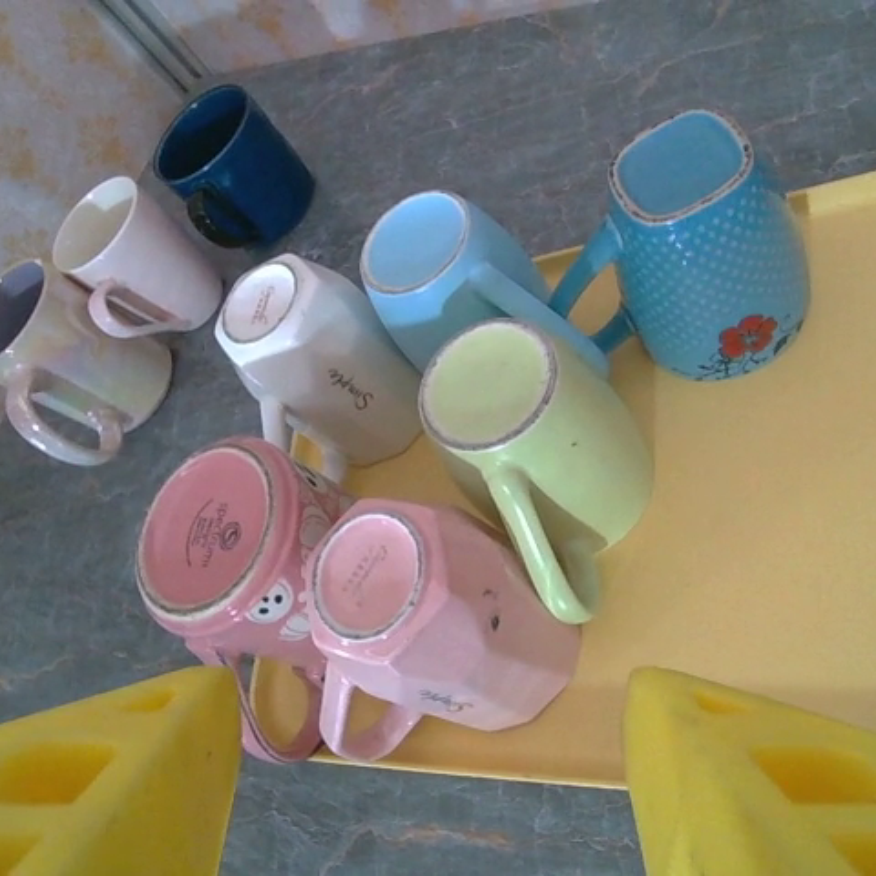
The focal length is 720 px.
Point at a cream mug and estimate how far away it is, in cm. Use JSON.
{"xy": [115, 247], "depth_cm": 46.8}
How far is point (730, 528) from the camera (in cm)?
30.6
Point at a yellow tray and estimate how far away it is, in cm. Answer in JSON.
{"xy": [862, 550], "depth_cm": 27.9}
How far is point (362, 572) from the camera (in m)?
0.257
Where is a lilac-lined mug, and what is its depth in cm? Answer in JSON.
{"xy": [31, 329], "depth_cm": 44.9}
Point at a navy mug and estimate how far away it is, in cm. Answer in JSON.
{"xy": [225, 154], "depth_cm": 48.4}
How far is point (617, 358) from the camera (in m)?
0.367
